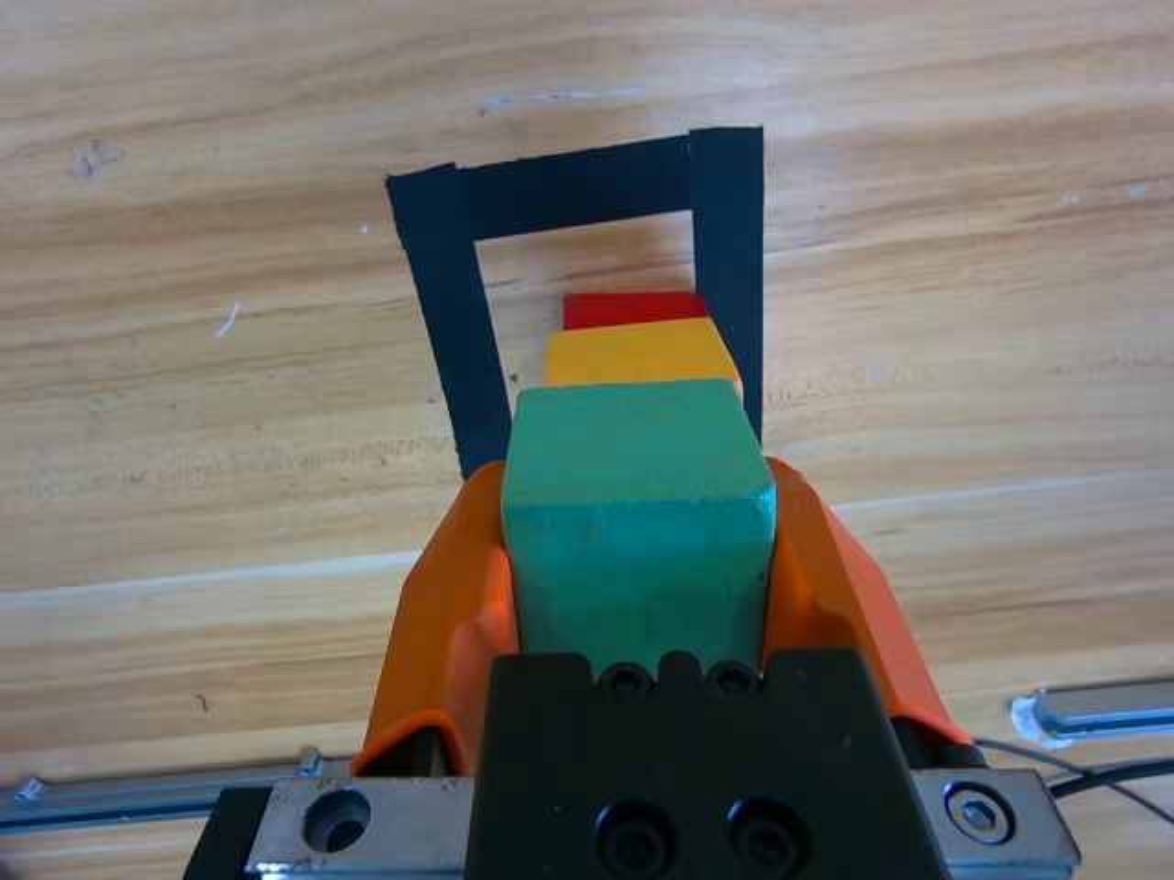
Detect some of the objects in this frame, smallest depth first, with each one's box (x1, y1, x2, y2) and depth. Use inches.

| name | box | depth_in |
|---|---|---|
| yellow block | [545, 317, 741, 396] | 6.2 |
| black tape square | [387, 128, 765, 478] | 7.8 |
| red block | [563, 292, 708, 330] | 8.2 |
| metal rail | [1031, 678, 1174, 739] | 11.9 |
| metal rail | [0, 748, 350, 834] | 12.9 |

